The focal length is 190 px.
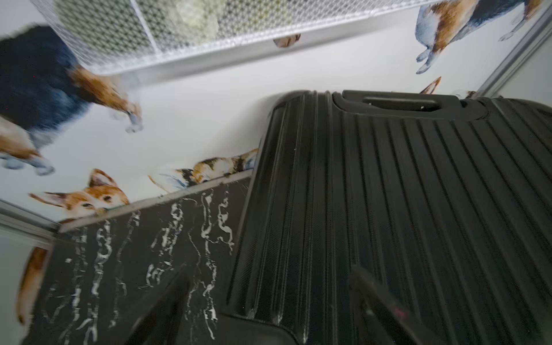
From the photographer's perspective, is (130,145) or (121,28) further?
(130,145)

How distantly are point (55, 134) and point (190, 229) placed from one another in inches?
11.11

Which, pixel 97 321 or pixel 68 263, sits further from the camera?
pixel 68 263

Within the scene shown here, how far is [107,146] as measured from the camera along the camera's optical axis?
38.0 centimetres

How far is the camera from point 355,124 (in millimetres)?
260

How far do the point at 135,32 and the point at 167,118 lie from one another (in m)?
0.239

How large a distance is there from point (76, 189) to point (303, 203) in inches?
20.35

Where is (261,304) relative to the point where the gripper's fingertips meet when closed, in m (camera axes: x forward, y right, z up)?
(0.056, -0.008, -0.049)

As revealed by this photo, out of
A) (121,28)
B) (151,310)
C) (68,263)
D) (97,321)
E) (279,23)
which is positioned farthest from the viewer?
(68,263)

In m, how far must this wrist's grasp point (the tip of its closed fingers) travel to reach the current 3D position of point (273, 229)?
0.091

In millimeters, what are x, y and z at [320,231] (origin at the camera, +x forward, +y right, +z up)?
(182, 46, -56)

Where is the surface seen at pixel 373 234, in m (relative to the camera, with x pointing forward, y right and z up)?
(0.178, 0.094, -0.057)

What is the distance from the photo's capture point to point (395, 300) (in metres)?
0.071

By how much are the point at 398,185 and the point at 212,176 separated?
1.380ft

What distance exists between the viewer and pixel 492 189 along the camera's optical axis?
7.61 inches

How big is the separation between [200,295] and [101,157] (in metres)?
0.324

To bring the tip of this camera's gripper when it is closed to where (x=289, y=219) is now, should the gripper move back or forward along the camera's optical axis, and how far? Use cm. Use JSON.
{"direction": "forward", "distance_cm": 9.5}

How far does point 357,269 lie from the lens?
91 millimetres

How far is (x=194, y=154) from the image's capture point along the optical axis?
45.8 centimetres

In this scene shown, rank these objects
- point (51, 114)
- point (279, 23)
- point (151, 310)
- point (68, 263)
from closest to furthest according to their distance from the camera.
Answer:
point (151, 310), point (279, 23), point (51, 114), point (68, 263)

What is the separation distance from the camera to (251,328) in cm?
14.3

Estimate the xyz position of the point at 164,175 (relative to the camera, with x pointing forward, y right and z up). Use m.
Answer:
(0.471, -0.260, -0.015)

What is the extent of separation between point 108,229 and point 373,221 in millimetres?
536

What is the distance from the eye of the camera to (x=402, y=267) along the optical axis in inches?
6.36

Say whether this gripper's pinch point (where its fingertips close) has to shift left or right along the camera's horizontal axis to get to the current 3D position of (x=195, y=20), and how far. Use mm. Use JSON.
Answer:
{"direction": "left", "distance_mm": 64}

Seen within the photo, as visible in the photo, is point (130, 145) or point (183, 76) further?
point (130, 145)

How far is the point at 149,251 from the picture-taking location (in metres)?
0.405
